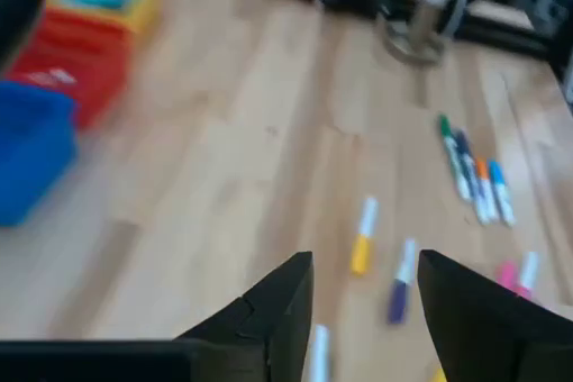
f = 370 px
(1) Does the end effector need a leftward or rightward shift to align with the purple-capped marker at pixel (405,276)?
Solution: That's right.
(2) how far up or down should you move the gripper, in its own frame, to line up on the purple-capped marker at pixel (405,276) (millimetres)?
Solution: Move the gripper 111 mm down.
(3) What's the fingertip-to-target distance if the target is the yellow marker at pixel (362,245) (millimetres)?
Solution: approx 219 mm
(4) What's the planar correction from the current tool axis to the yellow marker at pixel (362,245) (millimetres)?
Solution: It's 13 mm right and 90 mm down.
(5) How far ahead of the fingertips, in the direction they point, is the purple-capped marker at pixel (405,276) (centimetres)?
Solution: About 18.0 cm.
